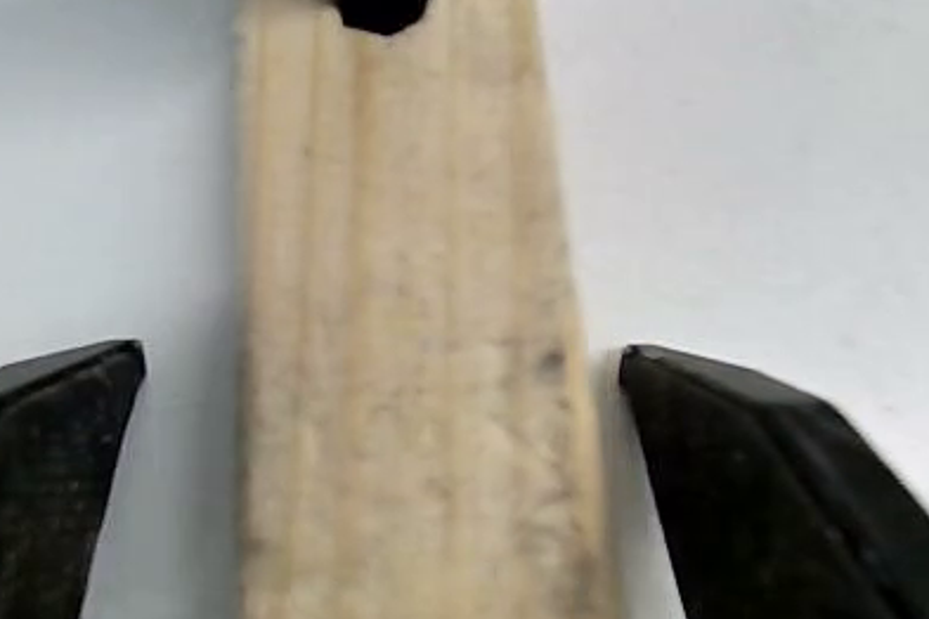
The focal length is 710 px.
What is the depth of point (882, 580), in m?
0.054
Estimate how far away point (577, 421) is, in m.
0.080
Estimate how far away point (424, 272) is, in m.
0.084
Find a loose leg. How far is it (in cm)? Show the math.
Position in the image: (403, 386)
Opposite edges: (245, 241), (566, 240)
Size in pixels = sqrt((566 - 245)^2 + (241 - 240)^2) = 321 px
Actual size: about 3.9 cm
Distance = focal length * actual size / size in pixels = 710 * 3.9 / 321 = 8.6 cm
